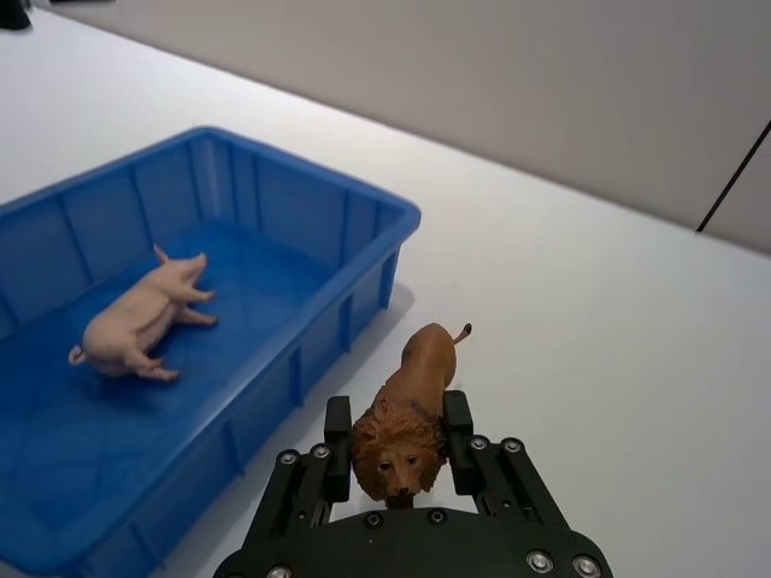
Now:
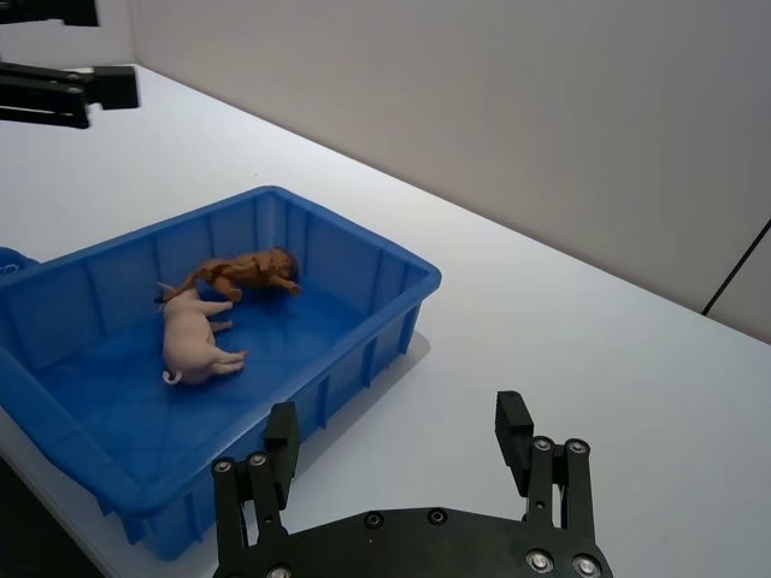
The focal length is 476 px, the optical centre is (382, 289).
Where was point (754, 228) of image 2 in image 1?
[754, 130]
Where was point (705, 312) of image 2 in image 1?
[701, 228]
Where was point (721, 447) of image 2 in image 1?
[739, 372]
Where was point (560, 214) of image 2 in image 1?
[539, 137]
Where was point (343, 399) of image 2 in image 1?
[321, 369]
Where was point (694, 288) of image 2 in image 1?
[688, 203]
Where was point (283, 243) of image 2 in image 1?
[230, 195]
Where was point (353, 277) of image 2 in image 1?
[317, 226]
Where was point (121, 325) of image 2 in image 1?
[38, 312]
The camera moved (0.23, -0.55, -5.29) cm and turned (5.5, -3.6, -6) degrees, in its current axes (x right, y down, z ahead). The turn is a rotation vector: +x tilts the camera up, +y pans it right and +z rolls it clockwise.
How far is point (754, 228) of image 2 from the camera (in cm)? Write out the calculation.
Same point in image 1: (754, 130)
Lens distortion: small
Corrected for the turn = (754, 130) rotated by (-5.5, 3.6, 6) degrees = (808, 214)
Parallax in x = 808 - 754 = 54 px
Pixels from centre = 808 - 382 = 426 px
Depth = (focal length × move right - pixels from centre × move ahead) / parallax = (476 × 0.23 - 426 × (-5.29)) / 54 = (109.48 - (-2253.54)) / 54 = 2363.02 / 54 = 43.8 cm
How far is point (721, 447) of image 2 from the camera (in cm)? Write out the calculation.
Same point in image 1: (739, 372)
Lens distortion: small
Corrected for the turn = (739, 372) rotated by (-5.5, 3.6, 6) degrees = (784, 467)
Parallax in x = 784 - 721 = 63 px
Pixels from centre = 784 - 382 = 402 px
Depth = (focal length × move right - pixels from centre × move ahead) / parallax = (476 × 0.23 - 402 × (-5.29)) / 63 = (109.48 - (-2126.58)) / 63 = 2236.06 / 63 = 35.5 cm
